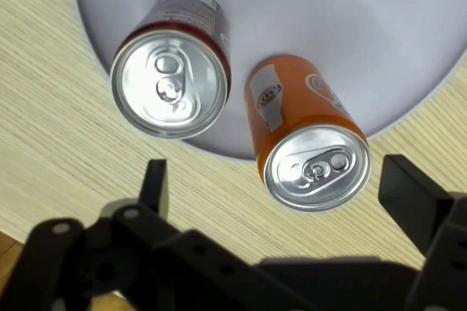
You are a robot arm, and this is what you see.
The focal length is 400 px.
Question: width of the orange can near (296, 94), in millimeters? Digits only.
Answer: 55

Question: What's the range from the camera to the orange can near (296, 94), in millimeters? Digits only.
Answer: 217

